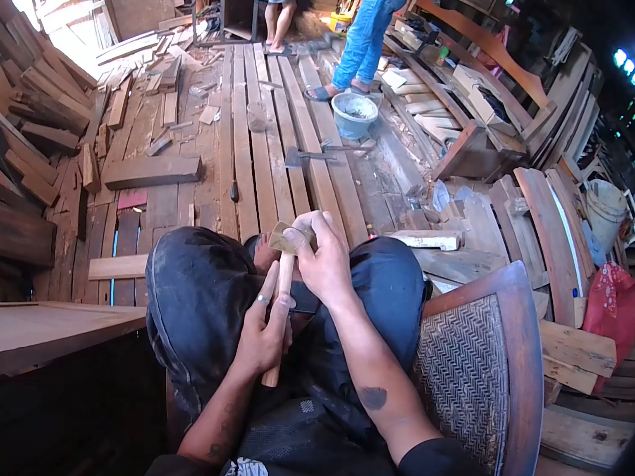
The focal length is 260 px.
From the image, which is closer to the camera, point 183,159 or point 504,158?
point 183,159

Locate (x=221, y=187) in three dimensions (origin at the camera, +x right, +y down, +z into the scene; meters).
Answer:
(-0.427, -0.230, 1.071)

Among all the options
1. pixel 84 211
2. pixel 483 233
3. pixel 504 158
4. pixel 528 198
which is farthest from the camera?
pixel 504 158

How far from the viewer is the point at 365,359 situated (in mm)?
333

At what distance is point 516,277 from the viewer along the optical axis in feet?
0.884

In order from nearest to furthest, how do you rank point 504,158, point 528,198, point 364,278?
1. point 364,278
2. point 528,198
3. point 504,158

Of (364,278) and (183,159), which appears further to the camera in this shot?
(183,159)

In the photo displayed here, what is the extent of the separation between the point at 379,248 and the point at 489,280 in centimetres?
19.2

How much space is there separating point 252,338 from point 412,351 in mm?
275

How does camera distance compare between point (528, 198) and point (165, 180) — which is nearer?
point (528, 198)

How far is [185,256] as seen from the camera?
31.5 centimetres

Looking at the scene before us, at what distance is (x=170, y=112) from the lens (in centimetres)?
135.9

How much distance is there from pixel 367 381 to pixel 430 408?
0.172m

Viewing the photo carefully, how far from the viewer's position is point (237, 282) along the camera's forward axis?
34.1cm

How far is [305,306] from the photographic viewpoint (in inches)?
16.45

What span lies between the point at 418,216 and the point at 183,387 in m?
1.279

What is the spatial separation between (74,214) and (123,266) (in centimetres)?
49.8

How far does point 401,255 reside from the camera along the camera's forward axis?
1.370ft

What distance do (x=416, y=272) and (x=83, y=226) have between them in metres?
1.568

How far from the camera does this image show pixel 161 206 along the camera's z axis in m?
1.106

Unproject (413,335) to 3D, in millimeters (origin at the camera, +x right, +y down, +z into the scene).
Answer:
(164, 162, 386)

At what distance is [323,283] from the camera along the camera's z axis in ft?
1.144

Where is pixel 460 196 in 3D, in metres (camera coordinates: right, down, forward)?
(0.945, -0.272, 1.461)
